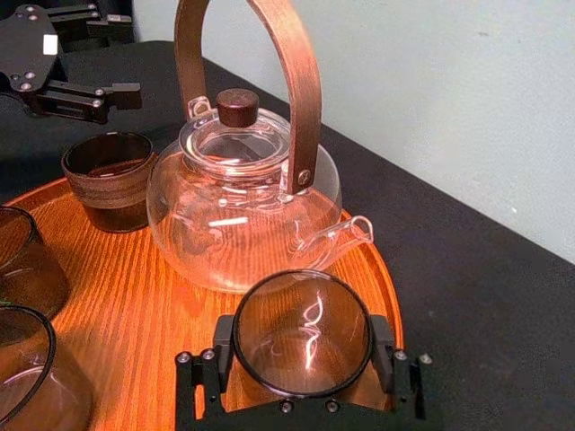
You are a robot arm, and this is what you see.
**Distance, the spot at (404, 163) to the spot at (254, 70)?
Options: 60.6 cm | 29.7 cm**
29.7 cm

**Which is the far one, the spot at (304, 64) or the spot at (404, 163)?
Options: the spot at (304, 64) | the spot at (404, 163)**
the spot at (404, 163)

**distance from the spot at (108, 364) to the spot at (435, 233)?
Options: 27.2 cm | 40.5 cm | 18.3 cm | 60.2 cm**
27.2 cm

**Need depth of the spot at (108, 364) from the camera.
Options: 11.6 cm | 6.3 cm | 3.4 cm | 21.2 cm**
21.2 cm

**What is the depth value of the spot at (254, 70)?
Options: 39.3 cm | 55.4 cm | 110.5 cm | 78.3 cm**
55.4 cm

**Give me the depth of the spot at (260, 191).
Options: 40.1 cm | 21.3 cm**
21.3 cm

**the camera and the spot at (48, 153) more than 26 cm apart?
Options: Yes | No**
Yes

**From the spot at (304, 64), how far is the spot at (260, 191)?
Options: 3.9 cm | 7.7 cm**
7.7 cm

